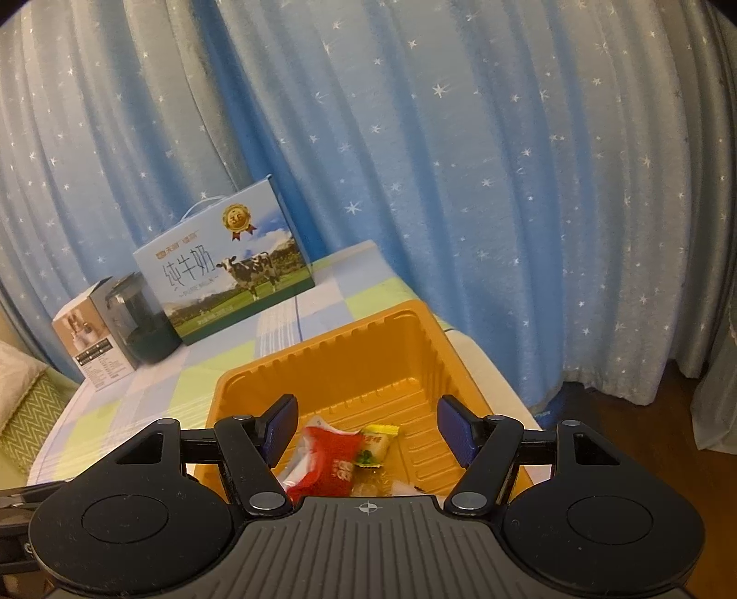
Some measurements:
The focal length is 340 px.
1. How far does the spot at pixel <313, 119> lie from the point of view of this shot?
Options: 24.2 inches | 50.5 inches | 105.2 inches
24.2 inches
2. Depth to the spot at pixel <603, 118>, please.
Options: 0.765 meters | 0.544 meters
0.544 meters
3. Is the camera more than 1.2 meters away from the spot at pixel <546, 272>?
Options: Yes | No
No
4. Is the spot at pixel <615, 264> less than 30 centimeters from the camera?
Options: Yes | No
No
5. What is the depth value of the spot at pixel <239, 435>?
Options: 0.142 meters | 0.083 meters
0.083 meters
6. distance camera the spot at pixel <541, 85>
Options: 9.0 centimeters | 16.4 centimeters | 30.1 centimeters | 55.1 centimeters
55.1 centimeters
